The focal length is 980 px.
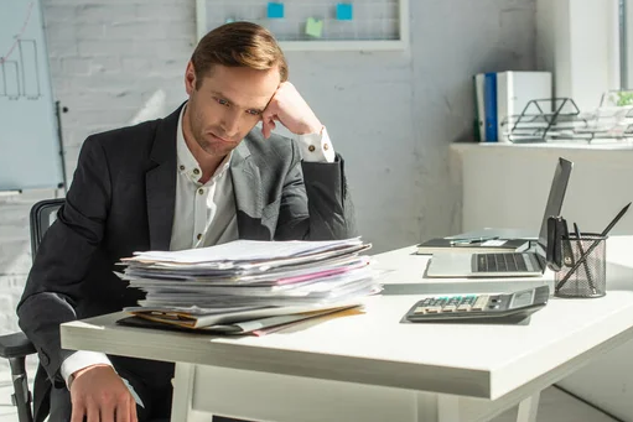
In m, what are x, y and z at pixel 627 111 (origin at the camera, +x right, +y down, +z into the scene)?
(1.07, -0.34, 3.35)

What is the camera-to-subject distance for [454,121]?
4.25 metres

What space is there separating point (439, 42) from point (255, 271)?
122 inches

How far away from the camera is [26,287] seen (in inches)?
67.1

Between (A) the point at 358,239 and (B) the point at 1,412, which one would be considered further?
(B) the point at 1,412

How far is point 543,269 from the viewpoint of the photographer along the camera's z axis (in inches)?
67.8

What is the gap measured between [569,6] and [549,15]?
0.25m

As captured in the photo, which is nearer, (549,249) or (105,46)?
(549,249)

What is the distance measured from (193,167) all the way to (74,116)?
2.17 meters

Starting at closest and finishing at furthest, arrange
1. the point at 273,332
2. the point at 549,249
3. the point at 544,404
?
the point at 273,332 → the point at 549,249 → the point at 544,404

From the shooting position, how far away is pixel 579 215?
3.28 metres

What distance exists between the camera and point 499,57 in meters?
4.26

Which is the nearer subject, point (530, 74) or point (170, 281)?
point (170, 281)

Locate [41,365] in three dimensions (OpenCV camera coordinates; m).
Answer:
(-0.47, 0.27, 1.69)

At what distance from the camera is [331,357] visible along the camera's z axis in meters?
1.11

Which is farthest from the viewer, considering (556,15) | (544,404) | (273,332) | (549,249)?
(556,15)

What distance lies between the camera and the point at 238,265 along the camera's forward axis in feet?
4.08

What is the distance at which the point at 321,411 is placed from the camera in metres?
1.18

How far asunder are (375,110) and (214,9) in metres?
0.79

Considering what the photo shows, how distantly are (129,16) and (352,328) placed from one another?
116 inches

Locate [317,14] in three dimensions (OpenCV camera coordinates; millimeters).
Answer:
(5, -808, 4036)

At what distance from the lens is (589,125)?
3.55 meters

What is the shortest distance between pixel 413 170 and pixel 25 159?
5.23 ft
